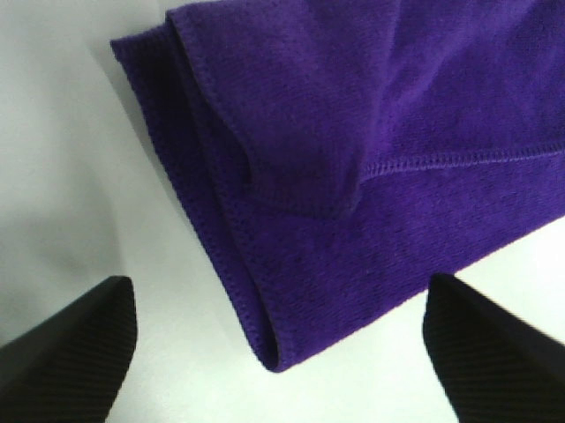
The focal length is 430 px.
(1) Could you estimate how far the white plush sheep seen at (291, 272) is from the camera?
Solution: I can't tell, because I don't see any white plush sheep.
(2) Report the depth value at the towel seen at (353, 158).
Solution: 0.148 metres
